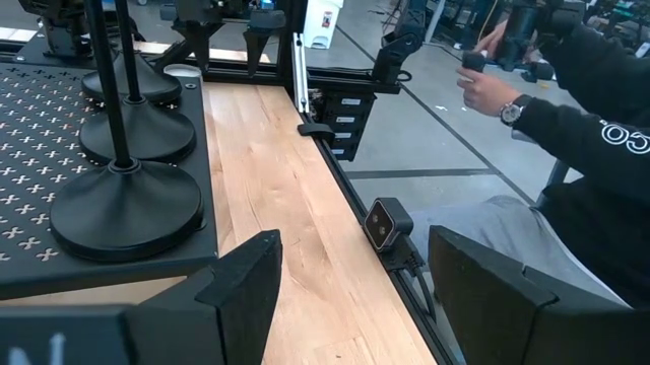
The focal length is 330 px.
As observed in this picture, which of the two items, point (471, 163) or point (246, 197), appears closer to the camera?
point (246, 197)

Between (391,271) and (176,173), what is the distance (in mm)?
252

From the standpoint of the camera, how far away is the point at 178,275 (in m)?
0.165

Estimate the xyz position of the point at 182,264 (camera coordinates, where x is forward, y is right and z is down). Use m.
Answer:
(0.162, -0.072, 0.039)

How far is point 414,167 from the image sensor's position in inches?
89.60

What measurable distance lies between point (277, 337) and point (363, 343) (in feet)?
0.247

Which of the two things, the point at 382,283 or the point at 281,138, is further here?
the point at 281,138

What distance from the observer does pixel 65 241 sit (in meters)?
0.146

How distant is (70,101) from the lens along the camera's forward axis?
23.8cm

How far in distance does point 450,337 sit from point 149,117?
31.3cm

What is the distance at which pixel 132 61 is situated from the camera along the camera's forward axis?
0.192 meters

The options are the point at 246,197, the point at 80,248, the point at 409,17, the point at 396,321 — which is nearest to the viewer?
the point at 80,248

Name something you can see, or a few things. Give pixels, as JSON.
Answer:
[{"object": "person", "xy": [569, 112]}]

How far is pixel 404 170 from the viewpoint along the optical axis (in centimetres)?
222.5

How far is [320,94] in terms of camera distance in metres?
0.719

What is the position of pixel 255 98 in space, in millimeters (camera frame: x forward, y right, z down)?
(610, -134, -161)

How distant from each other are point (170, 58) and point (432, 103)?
3108 millimetres

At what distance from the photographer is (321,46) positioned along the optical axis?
11.747 ft
